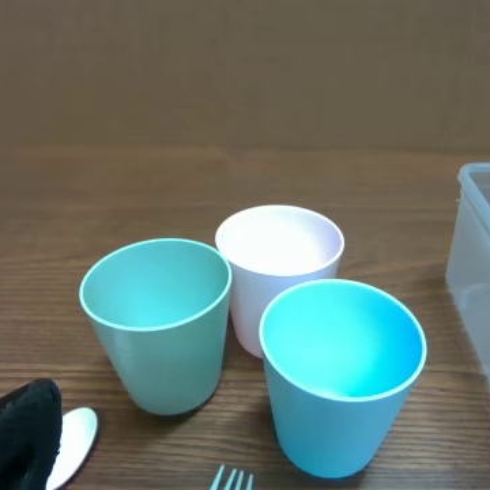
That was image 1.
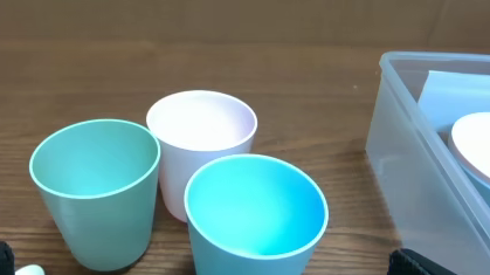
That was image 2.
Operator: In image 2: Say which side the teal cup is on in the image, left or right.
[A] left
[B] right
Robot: A
